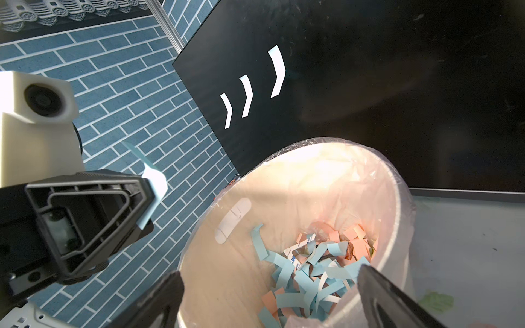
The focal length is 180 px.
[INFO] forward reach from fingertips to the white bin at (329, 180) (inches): 8.1
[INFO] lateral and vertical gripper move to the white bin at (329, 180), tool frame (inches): right by 4.2; down by 2.6
